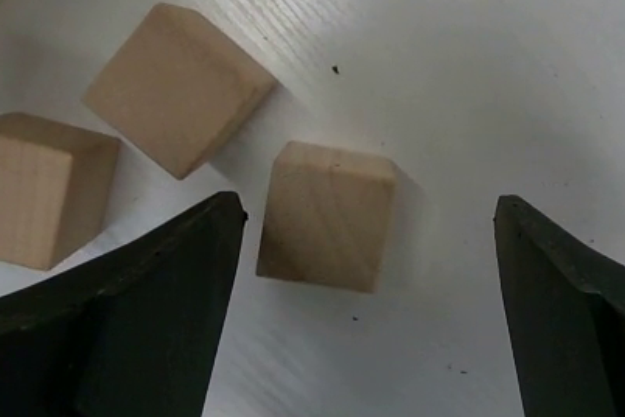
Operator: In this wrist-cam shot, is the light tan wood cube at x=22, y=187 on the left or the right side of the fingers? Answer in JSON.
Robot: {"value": "left"}
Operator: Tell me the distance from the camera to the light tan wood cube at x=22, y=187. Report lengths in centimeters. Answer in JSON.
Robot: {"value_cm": 14.1}
